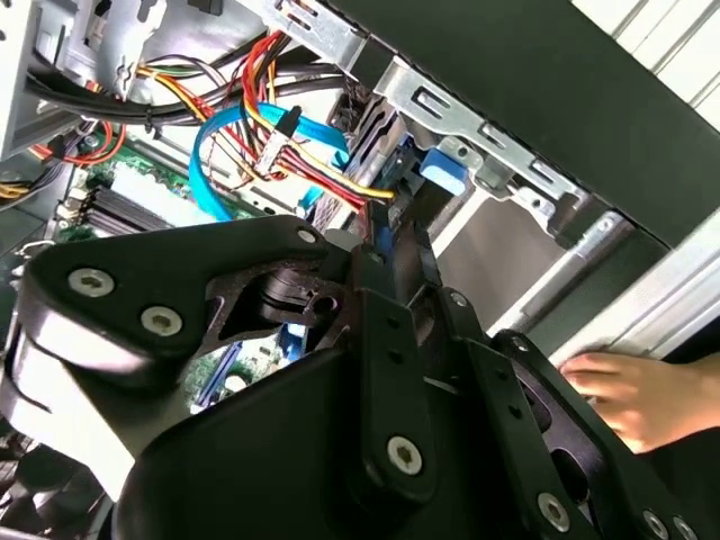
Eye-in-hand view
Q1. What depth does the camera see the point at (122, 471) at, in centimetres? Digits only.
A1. 6.6

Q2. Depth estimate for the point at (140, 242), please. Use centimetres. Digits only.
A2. 8.2

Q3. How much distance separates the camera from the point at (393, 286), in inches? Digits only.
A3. 4.4

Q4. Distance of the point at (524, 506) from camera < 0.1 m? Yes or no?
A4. yes

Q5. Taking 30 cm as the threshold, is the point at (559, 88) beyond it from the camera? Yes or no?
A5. no

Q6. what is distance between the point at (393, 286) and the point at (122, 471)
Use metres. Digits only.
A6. 0.069

